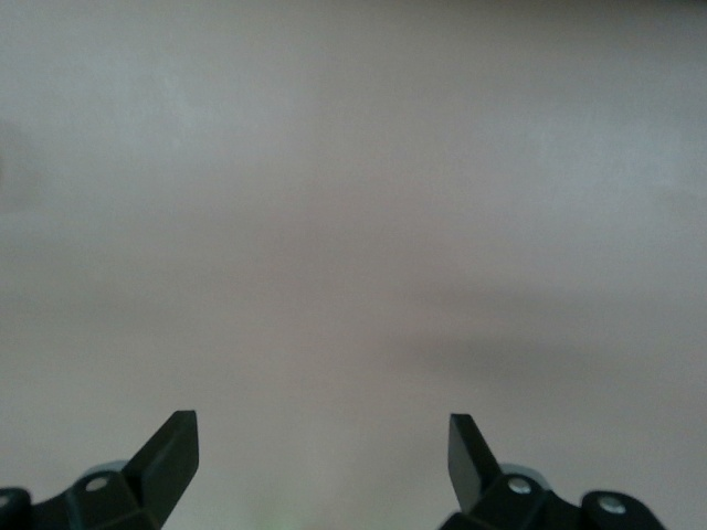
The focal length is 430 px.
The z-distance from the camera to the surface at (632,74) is fifty-four centimetres.
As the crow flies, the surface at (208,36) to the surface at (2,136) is thirty centimetres.
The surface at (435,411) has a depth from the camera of sixty-three centimetres.
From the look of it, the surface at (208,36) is fifty-three centimetres from the camera.
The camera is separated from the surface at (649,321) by sixty-one centimetres.
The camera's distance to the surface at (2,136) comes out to fifty-five centimetres.
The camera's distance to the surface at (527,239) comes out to fifty-eight centimetres.
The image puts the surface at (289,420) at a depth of sixty-three centimetres.
